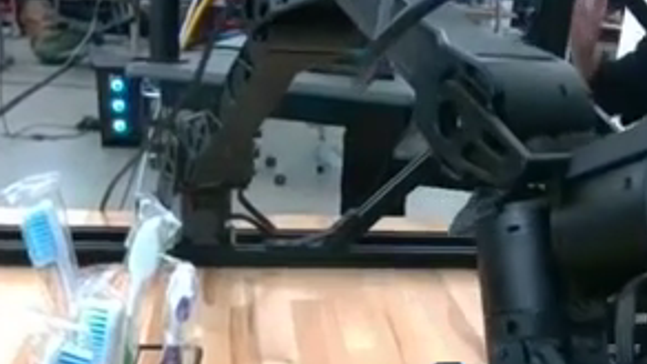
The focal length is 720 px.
[request] camera to the surface at (x=577, y=276) distance pls
Give it in millimetres.
[reply] 308
[request] Need depth of the surface at (x=543, y=114) from the camera. Give it in millimetres.
[reply] 353
[request] camera distance: the surface at (x=165, y=225) less than the surface at (x=340, y=345)? Reply YES or NO.
[reply] YES.
[request] how far between the surface at (x=521, y=336) and the surface at (x=532, y=174)
Give it in millimetres.
[reply] 75
